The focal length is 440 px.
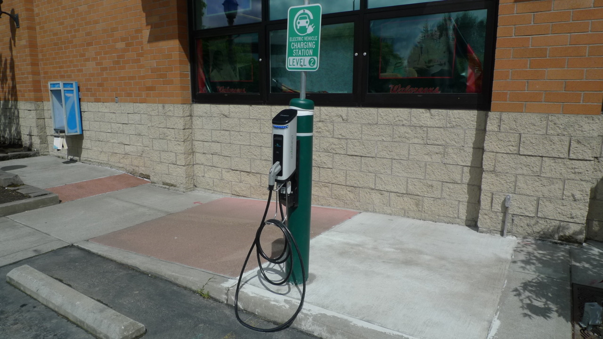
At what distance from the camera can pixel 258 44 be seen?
7012 mm

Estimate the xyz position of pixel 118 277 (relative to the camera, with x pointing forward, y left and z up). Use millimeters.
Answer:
(4473, 1877, -1107)

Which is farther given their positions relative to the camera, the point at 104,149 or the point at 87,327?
the point at 104,149

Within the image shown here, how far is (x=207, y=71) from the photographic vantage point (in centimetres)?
777

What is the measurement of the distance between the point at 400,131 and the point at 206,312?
11.2 feet

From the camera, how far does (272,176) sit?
352 cm

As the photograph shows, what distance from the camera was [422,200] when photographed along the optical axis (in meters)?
5.75

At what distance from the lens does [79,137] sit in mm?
10094

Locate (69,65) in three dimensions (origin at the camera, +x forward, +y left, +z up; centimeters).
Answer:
(1005, 537, 240)

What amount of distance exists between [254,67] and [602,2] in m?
4.70

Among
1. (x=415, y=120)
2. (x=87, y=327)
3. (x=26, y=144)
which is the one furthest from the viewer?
(x=26, y=144)

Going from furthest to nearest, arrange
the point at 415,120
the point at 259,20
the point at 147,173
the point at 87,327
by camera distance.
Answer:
the point at 147,173 → the point at 259,20 → the point at 415,120 → the point at 87,327

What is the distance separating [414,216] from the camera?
584cm

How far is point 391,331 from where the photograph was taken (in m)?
3.18

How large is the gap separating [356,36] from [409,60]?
824mm

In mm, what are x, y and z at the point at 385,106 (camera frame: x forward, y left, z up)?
(5906, -1135, 854)

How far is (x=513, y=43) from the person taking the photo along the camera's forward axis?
188 inches

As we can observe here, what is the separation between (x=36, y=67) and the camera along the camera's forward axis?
10836mm

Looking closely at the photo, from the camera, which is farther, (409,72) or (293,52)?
(409,72)

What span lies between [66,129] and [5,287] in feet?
20.3

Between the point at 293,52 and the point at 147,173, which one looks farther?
the point at 147,173

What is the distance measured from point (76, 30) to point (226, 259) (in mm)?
7678

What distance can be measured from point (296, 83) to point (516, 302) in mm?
4432
